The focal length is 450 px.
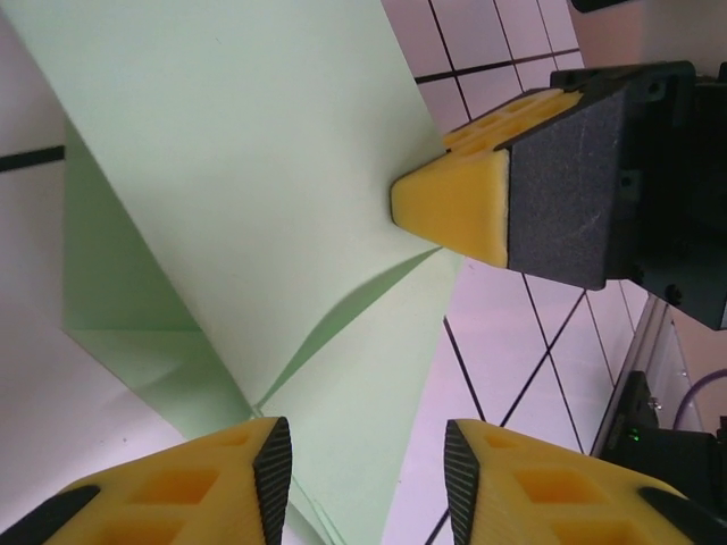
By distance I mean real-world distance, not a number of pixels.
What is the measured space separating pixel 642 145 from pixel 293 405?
129mm

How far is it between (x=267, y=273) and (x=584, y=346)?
0.330 m

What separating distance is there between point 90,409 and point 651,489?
127mm

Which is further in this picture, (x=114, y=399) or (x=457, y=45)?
(x=457, y=45)

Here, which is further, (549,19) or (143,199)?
(549,19)

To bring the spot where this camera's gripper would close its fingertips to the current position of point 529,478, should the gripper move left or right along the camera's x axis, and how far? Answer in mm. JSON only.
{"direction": "right", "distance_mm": 25}

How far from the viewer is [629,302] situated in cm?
48.3

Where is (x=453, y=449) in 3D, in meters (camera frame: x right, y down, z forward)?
(0.018, 0.033, 0.085)

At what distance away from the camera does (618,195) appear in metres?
0.129

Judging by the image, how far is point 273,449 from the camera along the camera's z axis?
7.9 cm

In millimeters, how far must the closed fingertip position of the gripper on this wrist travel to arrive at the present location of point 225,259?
60

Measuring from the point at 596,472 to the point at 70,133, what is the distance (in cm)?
14.8

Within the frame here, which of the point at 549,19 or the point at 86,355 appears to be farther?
the point at 549,19

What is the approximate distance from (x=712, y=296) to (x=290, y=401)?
12.2 centimetres

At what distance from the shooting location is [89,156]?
0.128 m

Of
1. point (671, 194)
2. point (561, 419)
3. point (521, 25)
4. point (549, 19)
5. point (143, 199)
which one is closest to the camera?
point (143, 199)

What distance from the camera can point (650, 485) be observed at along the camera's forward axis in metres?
0.063

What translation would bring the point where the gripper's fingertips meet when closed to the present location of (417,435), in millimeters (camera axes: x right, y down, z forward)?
(25, 41, 116)

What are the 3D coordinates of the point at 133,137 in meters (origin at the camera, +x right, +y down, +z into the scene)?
(-0.055, -0.033, 0.107)

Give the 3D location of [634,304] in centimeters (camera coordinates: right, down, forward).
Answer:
(30.2, 3.3, 49.2)

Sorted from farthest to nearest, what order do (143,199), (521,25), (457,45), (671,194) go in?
(521,25), (457,45), (671,194), (143,199)

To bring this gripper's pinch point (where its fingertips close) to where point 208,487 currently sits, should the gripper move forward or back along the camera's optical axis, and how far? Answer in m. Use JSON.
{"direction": "back", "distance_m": 0.025}

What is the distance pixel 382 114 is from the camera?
14.2 cm

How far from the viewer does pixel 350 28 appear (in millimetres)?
132

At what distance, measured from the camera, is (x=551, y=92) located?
146 mm

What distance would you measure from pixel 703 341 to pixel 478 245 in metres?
0.647

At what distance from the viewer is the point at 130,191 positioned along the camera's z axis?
107 millimetres
